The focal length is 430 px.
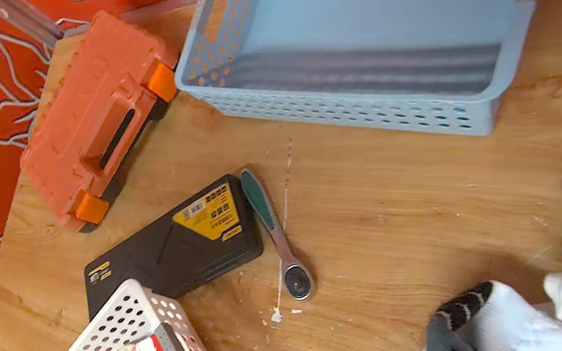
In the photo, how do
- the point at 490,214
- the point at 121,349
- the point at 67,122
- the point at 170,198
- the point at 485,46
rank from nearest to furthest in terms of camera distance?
the point at 490,214, the point at 485,46, the point at 121,349, the point at 170,198, the point at 67,122

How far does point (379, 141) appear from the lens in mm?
432

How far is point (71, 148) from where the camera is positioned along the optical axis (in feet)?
1.85

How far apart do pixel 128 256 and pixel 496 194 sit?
14.87 inches

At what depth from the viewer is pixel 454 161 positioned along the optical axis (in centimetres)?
39.8

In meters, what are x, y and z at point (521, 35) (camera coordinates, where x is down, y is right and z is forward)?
(-0.080, 0.145, 0.321)

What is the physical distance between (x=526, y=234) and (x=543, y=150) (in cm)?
6.1

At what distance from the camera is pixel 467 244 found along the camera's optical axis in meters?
0.37

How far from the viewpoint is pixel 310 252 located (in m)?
0.42

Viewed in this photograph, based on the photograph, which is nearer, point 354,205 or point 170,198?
point 354,205

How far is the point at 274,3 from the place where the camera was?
542 mm

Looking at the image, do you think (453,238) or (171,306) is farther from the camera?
(171,306)

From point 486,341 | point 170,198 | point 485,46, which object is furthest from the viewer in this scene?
point 170,198

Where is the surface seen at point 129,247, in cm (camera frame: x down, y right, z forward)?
(8.3, -18.9, 50.1)

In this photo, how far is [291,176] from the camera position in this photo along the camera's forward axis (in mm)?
461

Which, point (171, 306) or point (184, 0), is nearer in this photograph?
point (171, 306)

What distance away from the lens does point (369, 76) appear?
455 mm

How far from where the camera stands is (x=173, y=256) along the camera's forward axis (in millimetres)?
466

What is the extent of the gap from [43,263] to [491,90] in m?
0.61

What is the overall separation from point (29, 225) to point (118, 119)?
0.27m

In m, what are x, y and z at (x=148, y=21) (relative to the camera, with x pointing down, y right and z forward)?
(-0.223, -0.211, 0.664)

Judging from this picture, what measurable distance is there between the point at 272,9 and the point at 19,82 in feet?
1.77

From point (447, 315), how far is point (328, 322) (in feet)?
0.39
